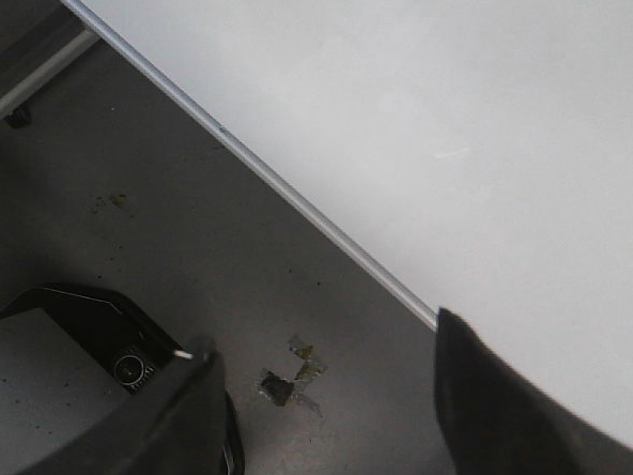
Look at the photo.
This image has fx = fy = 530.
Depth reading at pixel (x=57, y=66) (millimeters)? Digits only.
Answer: 1130
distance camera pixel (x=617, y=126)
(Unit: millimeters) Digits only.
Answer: 305
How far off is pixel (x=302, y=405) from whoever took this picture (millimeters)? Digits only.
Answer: 1077
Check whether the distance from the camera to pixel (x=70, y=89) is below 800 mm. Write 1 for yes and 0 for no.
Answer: 0
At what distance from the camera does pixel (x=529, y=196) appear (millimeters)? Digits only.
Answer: 356
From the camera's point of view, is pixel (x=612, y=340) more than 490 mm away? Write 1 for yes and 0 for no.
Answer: 0
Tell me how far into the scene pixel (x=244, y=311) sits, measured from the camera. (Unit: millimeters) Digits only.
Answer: 1113
